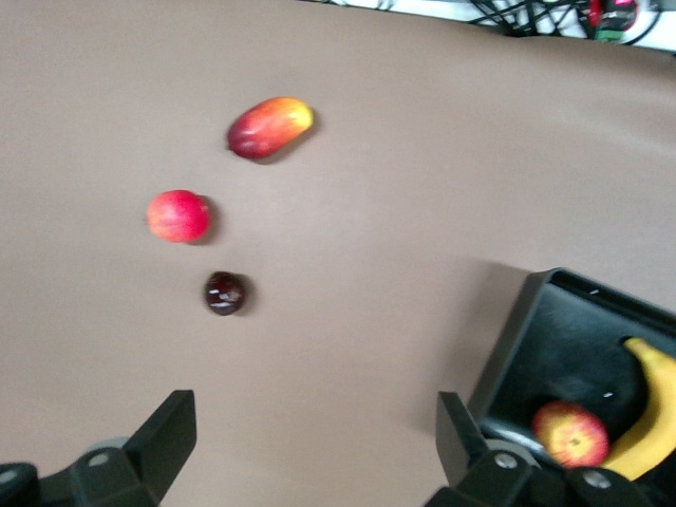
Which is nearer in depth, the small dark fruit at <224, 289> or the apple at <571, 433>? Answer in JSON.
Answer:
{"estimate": "apple"}
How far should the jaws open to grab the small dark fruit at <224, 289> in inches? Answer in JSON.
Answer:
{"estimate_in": 2.3}
